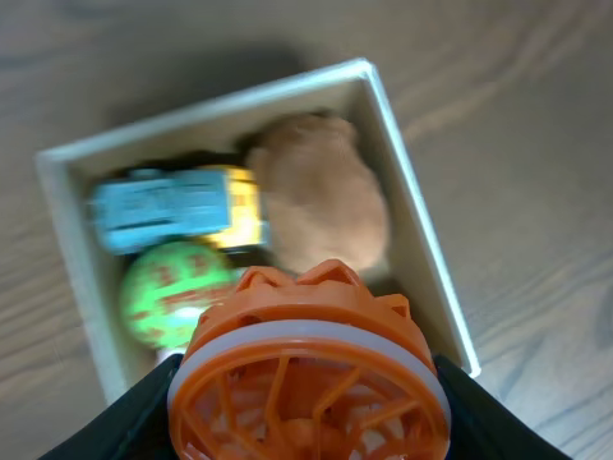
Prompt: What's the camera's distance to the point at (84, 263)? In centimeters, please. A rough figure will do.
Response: 22 cm

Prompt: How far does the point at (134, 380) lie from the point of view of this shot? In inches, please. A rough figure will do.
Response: 9 in

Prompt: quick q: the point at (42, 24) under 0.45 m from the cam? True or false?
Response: true

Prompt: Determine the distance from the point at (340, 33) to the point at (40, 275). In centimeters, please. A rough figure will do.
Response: 30 cm

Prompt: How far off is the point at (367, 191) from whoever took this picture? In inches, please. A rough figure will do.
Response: 10 in

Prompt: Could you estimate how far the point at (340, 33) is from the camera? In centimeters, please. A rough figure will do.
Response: 34 cm

